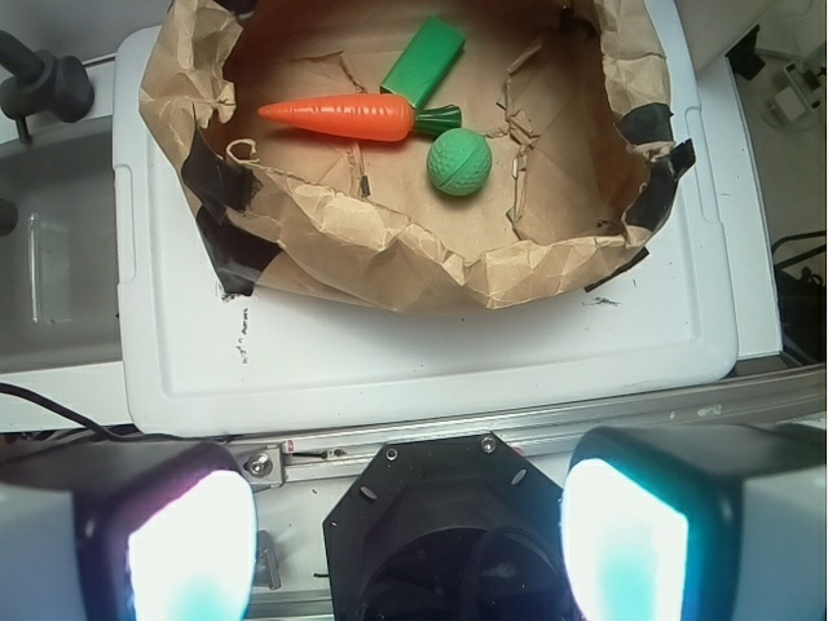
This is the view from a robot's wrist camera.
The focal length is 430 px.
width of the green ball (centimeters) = 4.0
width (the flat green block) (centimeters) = 3.3
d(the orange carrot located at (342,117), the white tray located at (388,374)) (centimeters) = 16.5
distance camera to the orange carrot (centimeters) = 26.4
